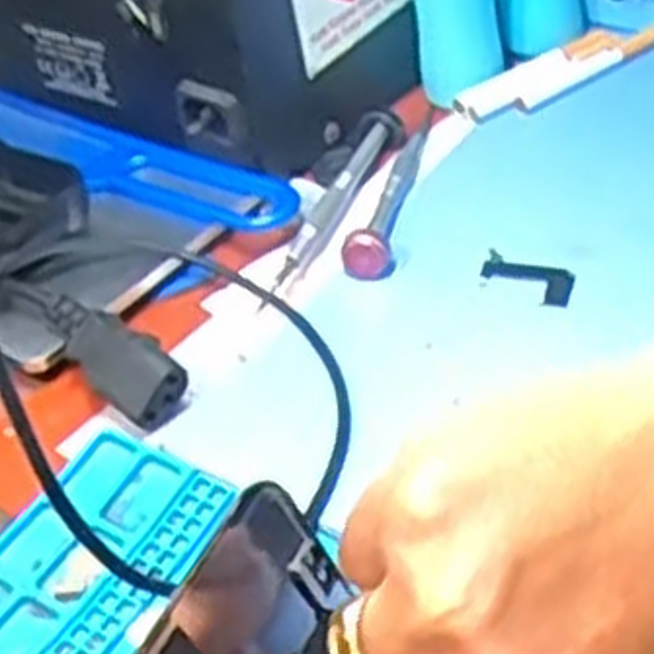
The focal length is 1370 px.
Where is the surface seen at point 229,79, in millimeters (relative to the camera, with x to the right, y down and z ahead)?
(-36, -92, 510)

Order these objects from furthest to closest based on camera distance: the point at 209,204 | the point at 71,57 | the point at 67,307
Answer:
the point at 71,57, the point at 209,204, the point at 67,307

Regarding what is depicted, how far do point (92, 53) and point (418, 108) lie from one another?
13.5 centimetres

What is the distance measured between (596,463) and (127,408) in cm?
21.2

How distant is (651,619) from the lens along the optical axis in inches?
10.06

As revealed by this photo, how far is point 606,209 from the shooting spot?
49.5 centimetres

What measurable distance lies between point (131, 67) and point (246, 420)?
0.559ft

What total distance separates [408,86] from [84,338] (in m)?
0.196

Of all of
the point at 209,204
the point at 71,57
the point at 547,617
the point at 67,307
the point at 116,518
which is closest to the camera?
the point at 547,617

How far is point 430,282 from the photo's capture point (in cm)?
47.9

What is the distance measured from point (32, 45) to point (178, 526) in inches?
10.21

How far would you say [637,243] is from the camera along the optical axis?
48.2 cm

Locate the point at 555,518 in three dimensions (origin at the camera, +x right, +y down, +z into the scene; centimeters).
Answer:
(4.4, 3.6, 26.1)

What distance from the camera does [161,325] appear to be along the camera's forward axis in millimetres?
498

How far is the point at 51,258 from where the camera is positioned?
49.3cm

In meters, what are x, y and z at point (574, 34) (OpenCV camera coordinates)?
(0.109, -0.129, 0.590)

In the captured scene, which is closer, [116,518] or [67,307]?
[116,518]

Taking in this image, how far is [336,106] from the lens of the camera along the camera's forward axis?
54.5cm

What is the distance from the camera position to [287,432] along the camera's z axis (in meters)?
0.439

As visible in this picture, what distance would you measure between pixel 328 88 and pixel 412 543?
309 millimetres

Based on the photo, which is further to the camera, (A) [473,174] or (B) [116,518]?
(A) [473,174]

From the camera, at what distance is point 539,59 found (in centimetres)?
56.5

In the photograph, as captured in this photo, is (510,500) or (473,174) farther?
(473,174)
